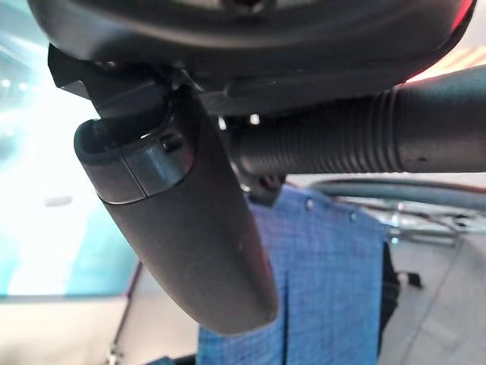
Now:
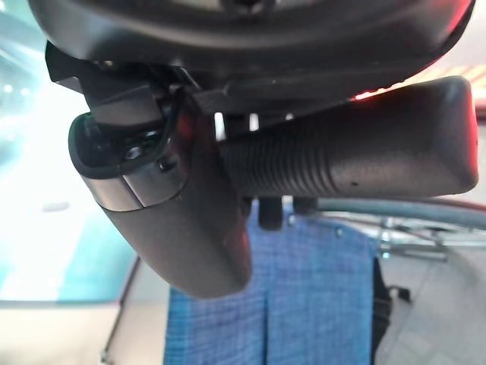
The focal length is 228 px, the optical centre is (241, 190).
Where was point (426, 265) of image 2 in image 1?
[434, 251]
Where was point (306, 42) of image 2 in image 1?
on the gripper
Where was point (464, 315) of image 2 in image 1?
[473, 298]
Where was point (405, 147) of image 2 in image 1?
moved
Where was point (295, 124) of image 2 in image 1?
moved
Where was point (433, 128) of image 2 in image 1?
out of view
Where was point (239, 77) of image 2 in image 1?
on the gripper
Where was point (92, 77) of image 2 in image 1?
on the gripper
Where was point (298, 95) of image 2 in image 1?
on the gripper
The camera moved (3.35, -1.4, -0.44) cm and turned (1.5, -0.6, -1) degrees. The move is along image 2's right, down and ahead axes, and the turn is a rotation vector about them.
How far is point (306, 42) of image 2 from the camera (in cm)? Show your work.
In image 1: it moves with the camera, so can't triangulate
Depth by eye ≈ 5.0 cm
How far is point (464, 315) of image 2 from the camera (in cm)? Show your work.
In image 1: (473, 298)
Lens distortion: too large to triangulate
Depth by eye ≈ 57.0 cm
